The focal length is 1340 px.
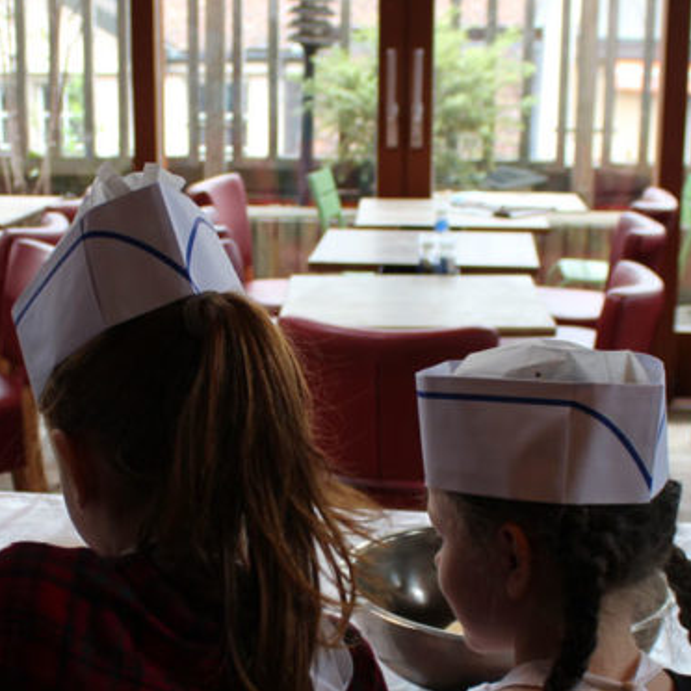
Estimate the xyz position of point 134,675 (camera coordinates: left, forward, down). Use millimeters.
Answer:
(137, 856, 214)

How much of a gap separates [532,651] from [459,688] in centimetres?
17

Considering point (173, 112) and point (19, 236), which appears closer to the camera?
point (19, 236)

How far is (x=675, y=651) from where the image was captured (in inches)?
54.4

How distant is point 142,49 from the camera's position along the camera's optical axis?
5.52m

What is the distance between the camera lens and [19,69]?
572cm

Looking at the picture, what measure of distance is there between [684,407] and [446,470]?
456cm

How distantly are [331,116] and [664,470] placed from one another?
15.5ft

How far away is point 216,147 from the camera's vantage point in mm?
5777

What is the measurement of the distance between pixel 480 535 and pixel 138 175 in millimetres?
391

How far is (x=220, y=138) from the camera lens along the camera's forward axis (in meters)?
5.77

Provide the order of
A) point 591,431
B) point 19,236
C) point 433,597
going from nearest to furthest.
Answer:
point 591,431 → point 433,597 → point 19,236

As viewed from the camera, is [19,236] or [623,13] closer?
[19,236]

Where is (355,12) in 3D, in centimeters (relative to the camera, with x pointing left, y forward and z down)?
(-4, 554, -134)

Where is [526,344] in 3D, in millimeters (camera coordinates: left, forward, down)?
(-146, 1101, 0)

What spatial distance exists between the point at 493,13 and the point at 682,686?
4792mm

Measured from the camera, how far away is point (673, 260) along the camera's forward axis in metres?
5.36

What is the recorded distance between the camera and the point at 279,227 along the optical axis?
5772 millimetres

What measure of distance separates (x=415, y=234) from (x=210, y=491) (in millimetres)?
3644

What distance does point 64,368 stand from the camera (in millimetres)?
989

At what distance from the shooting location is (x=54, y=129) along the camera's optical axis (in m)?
5.73

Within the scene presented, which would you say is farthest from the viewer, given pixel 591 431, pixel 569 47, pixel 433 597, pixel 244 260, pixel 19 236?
pixel 569 47

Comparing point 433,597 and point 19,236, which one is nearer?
point 433,597
